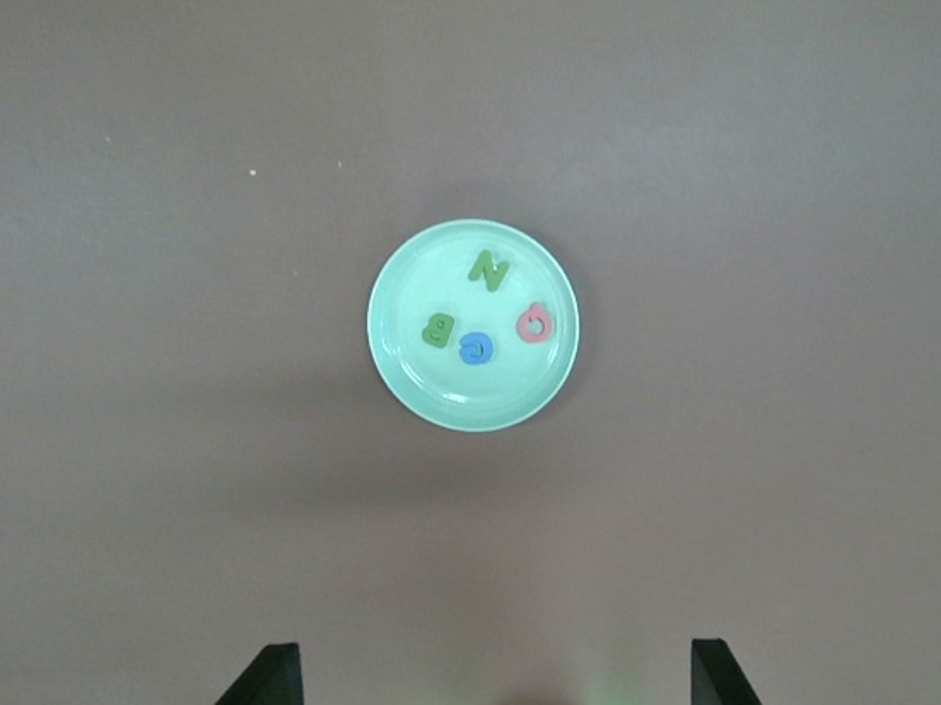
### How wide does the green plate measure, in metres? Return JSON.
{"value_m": 0.197}

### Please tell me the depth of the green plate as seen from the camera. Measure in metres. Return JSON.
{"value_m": 0.637}

